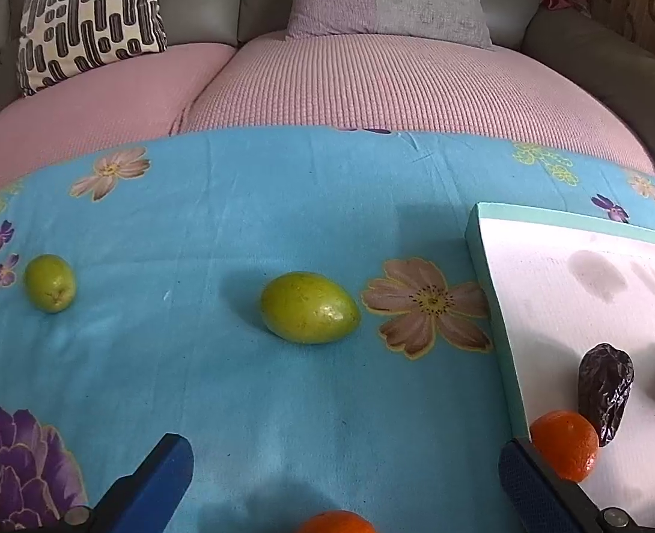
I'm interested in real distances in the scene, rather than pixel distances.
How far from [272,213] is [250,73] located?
348mm

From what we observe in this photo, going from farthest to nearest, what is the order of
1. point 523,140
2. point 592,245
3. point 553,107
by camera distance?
point 553,107, point 523,140, point 592,245

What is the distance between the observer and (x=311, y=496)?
14.2 cm

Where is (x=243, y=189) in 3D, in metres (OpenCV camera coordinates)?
(-0.066, -0.062, 0.284)

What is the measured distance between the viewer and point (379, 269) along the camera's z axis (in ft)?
0.767

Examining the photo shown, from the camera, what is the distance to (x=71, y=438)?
15.2 cm

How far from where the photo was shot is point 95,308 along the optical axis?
0.699ft

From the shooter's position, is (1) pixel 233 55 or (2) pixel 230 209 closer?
(2) pixel 230 209

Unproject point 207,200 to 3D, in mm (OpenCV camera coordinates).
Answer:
(-94, -54, 276)

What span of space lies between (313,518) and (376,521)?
3.3 centimetres

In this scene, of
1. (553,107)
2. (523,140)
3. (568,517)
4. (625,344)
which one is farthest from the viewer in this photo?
(553,107)

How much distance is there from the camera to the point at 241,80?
0.475 meters

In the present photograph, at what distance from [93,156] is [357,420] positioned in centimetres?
38.0

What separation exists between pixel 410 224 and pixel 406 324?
0.085m

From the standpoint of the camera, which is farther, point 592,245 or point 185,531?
point 592,245

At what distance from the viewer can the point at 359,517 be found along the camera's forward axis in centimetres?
12.4

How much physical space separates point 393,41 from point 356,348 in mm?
602

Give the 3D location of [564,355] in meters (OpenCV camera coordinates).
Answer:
(0.145, 0.049, 0.187)

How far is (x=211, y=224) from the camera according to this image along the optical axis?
258 millimetres

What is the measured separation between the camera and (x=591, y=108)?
0.468m

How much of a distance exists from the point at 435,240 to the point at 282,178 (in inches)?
5.11

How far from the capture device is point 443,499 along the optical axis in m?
0.140

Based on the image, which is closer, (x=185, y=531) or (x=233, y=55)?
(x=185, y=531)
